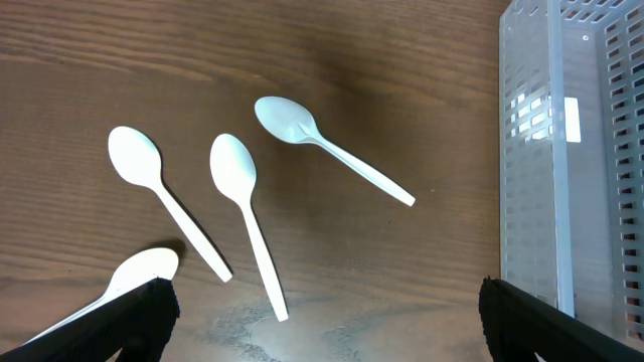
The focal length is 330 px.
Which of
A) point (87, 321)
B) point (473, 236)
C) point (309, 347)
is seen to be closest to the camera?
point (87, 321)

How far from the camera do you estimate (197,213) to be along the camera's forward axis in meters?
0.281

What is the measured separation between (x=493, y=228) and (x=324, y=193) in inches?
6.16

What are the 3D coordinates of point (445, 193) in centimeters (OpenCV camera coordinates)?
(11.0, 1.1, 29.7)

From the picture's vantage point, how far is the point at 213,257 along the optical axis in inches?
10.81

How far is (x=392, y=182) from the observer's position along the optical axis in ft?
0.967

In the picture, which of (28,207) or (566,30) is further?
(566,30)

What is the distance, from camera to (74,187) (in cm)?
27.8

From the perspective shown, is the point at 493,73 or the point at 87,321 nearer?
the point at 87,321

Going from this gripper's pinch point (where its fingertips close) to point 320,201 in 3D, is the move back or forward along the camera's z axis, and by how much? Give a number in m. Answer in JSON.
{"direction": "forward", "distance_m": 0.193}

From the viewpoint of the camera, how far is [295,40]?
31.3 centimetres

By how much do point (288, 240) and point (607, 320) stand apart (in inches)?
11.33

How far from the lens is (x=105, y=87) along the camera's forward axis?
0.295 metres

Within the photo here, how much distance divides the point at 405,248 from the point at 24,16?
1.342 feet

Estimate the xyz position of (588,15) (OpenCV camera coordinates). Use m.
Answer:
(0.261, -0.164, 0.320)

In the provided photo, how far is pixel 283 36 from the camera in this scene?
0.313 meters

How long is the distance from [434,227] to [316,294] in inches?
4.67

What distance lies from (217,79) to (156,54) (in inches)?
2.47

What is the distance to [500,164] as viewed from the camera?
30.5 cm

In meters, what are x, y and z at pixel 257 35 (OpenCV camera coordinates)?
(-0.064, -0.140, 0.312)

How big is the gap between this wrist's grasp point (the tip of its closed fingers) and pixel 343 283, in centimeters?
19.2

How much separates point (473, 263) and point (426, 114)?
0.143 meters

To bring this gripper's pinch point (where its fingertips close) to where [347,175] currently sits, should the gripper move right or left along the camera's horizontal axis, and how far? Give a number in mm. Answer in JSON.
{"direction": "right", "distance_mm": 22}

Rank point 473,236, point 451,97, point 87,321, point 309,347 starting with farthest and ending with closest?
point 451,97 > point 473,236 > point 309,347 > point 87,321

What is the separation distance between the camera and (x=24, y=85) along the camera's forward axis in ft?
0.953

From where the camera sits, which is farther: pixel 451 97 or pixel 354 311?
pixel 451 97

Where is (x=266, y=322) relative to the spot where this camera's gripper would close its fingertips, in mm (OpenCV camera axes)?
(-47, 83, 174)
